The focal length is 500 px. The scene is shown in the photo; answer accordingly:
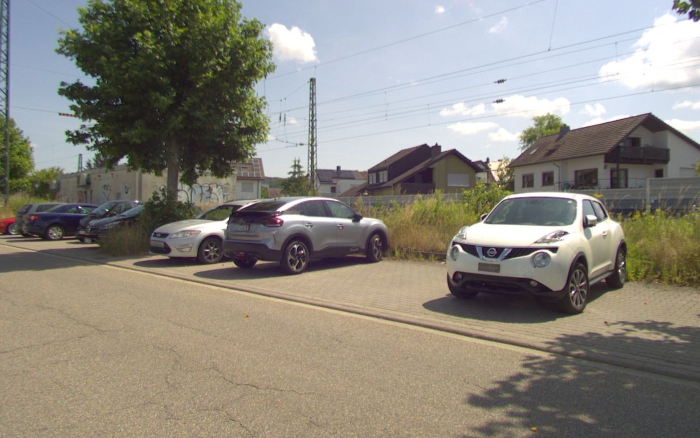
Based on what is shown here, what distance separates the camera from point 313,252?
1030 cm

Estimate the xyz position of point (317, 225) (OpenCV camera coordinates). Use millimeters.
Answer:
(-679, 126, 10443)

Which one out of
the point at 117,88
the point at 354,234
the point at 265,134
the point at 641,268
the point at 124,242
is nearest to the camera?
the point at 641,268

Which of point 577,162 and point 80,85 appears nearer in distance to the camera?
point 80,85

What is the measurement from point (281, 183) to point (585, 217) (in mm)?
63512

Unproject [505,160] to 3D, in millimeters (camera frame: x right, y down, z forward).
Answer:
(19668, -7231, 63018)

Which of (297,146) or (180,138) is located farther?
(297,146)

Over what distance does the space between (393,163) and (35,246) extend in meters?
37.9

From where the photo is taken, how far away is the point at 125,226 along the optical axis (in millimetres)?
14520

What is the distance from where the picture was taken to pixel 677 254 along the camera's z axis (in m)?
9.02

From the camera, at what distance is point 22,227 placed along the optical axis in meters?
19.4

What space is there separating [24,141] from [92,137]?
3265 cm

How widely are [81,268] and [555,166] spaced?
145 ft

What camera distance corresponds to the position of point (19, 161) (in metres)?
37.3

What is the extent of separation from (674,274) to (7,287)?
11922 millimetres

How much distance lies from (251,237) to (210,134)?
6132 mm

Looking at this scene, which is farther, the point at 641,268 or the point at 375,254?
the point at 375,254

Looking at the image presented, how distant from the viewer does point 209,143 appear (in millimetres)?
15342

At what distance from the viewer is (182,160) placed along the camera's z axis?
51.0 feet

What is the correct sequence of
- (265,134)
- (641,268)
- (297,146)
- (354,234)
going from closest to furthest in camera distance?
(641,268) → (354,234) → (265,134) → (297,146)

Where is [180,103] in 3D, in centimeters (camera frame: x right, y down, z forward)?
(-479, -317, 1396)

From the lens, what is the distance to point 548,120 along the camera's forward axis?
197 ft

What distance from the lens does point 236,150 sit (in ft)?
50.9
